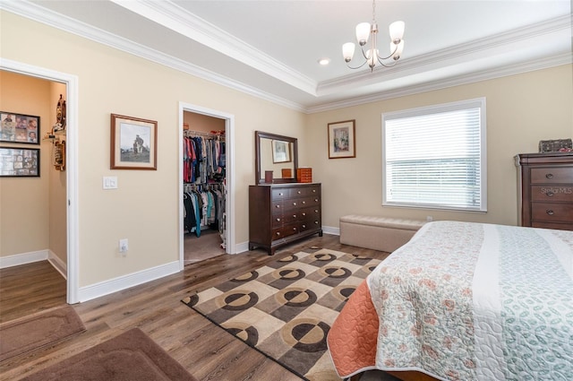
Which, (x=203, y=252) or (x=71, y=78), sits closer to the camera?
(x=71, y=78)

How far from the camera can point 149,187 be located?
2.89 m

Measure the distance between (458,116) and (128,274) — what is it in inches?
190

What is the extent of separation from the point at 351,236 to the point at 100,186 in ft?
11.4

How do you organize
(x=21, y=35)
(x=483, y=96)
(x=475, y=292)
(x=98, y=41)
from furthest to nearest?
(x=483, y=96) → (x=98, y=41) → (x=21, y=35) → (x=475, y=292)

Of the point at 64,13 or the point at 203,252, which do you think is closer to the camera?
the point at 64,13

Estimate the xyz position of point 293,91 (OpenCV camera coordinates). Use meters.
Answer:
(0.11, -1.66, 4.23)

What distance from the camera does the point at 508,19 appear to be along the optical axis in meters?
2.64

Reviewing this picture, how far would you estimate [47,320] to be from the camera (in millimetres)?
2066

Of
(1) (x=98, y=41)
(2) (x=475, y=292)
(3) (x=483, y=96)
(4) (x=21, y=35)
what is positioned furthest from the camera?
(3) (x=483, y=96)

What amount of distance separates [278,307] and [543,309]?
1.73 m

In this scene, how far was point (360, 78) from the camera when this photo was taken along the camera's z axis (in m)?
3.95

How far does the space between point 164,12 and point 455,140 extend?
4.04 meters

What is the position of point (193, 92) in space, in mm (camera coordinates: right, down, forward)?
(-1214, -1279, 3289)

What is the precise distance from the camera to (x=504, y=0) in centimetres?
234

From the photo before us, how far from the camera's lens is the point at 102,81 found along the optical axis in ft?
8.23

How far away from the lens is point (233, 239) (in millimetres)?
3830

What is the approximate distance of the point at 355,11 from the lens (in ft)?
8.12

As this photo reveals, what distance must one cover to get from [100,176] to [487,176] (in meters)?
4.79

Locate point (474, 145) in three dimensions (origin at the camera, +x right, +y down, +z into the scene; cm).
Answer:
(270, -65, 362)

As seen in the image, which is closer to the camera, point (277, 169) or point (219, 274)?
point (219, 274)

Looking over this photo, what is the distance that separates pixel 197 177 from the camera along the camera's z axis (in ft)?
15.9

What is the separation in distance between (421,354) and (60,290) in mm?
3320
